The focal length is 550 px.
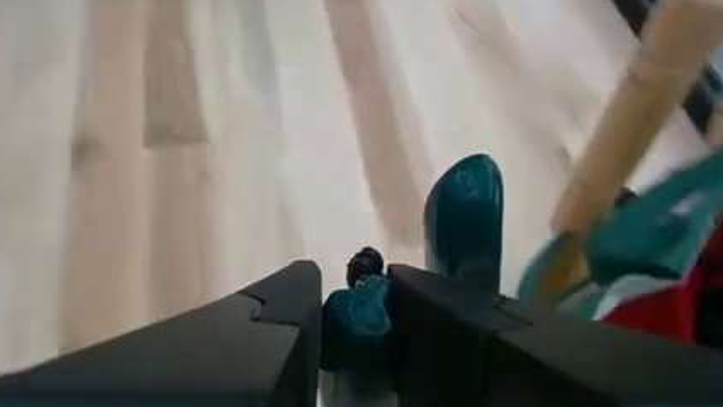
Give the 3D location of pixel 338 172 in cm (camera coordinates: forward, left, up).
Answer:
(33.2, 1.5, 1.9)

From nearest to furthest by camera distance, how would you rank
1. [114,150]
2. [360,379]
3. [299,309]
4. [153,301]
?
[299,309]
[360,379]
[153,301]
[114,150]

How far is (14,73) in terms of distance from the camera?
0.335 m

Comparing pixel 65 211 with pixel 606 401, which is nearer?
pixel 606 401

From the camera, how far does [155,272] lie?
0.930ft

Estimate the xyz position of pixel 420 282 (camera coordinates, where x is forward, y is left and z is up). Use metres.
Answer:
(0.087, -0.009, -0.012)

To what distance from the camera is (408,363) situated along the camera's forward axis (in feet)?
0.282

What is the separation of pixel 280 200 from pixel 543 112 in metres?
0.188

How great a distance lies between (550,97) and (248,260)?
23.4 centimetres

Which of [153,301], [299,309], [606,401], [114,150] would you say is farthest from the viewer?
[114,150]

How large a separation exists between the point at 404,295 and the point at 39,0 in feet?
1.329

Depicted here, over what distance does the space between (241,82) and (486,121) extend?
0.533 ft

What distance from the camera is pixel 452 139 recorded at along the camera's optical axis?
0.357 meters

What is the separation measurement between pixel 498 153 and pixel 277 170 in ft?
0.457

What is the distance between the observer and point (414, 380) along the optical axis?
8.4cm

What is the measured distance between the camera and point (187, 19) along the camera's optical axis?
380 mm

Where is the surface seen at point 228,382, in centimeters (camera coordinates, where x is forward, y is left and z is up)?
(4.1, 1.0, -1.4)

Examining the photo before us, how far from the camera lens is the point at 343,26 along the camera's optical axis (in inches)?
15.64

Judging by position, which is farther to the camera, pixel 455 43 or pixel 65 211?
pixel 455 43

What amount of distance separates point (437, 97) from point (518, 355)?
1.091 feet

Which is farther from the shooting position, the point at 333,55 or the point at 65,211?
the point at 333,55

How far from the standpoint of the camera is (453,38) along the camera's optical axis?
15.96 inches

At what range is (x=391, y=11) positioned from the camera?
412mm
